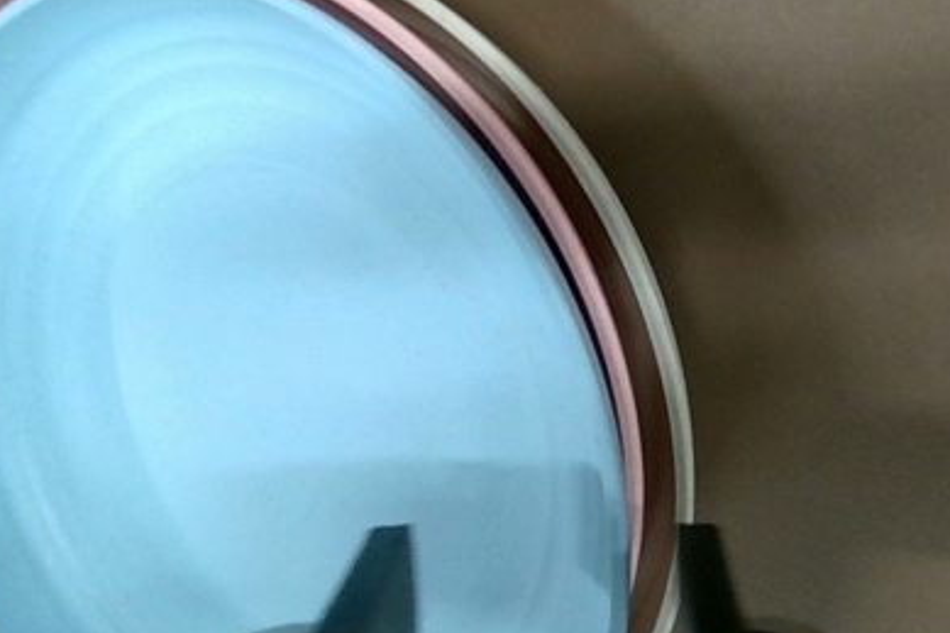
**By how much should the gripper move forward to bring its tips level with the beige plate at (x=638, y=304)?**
1.2 centimeters

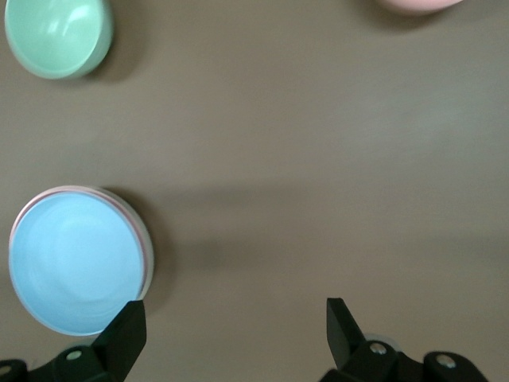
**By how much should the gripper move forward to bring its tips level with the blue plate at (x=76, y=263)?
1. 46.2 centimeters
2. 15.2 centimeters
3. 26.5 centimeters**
3. 26.5 centimeters

